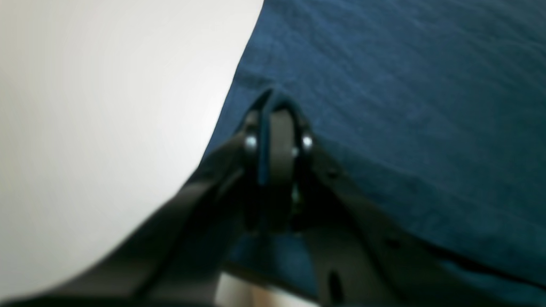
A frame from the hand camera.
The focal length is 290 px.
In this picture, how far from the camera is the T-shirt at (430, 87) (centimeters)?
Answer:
21.3 centimeters
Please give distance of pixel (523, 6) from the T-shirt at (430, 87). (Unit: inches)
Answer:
5.4 inches
